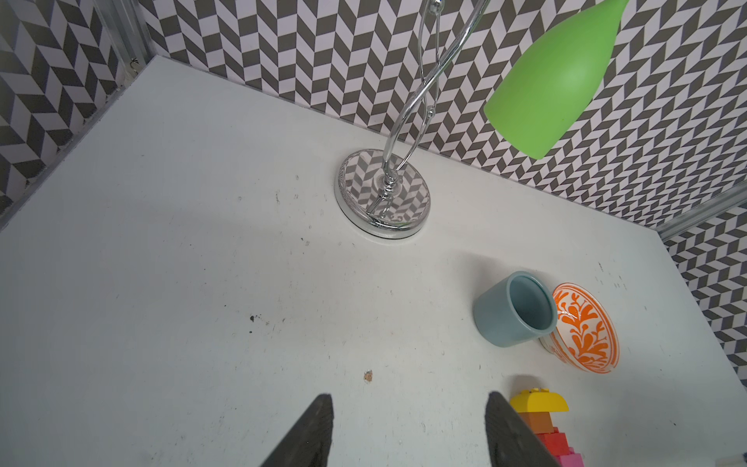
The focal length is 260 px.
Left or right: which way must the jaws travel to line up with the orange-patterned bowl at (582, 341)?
right

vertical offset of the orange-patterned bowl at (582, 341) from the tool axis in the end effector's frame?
down 19.7 cm

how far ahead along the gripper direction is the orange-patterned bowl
22.7 cm

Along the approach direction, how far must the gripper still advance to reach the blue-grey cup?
17.5 cm

